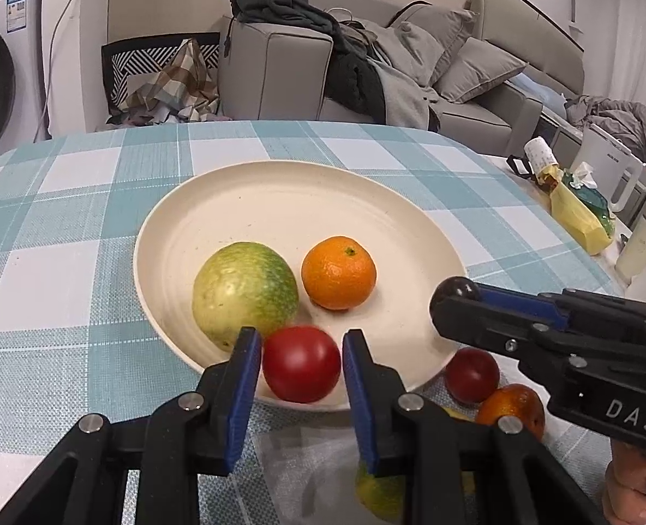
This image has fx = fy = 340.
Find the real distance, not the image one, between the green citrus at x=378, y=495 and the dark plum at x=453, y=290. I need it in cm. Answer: ~9.6 cm
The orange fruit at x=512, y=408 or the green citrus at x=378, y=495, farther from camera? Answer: The orange fruit is further.
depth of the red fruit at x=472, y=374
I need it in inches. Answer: Estimated at 5.9 in.
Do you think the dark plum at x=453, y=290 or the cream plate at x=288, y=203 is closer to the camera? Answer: Should be the dark plum.
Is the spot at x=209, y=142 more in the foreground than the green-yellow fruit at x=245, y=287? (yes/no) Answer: No.
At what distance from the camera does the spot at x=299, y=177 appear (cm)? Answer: It's roughly 26.0 cm from the lens.
